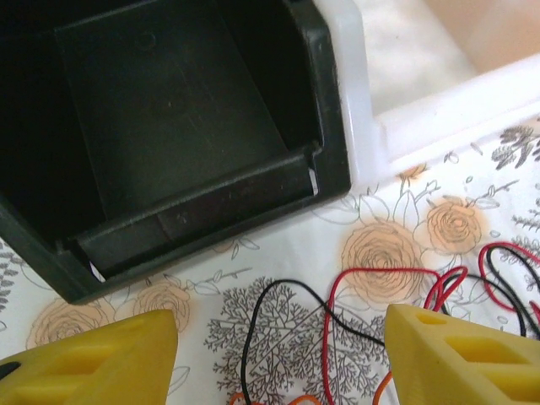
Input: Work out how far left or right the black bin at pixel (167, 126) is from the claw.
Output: 5.9 centimeters to the left
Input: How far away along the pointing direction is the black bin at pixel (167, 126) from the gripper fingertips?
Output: 10.9 centimeters
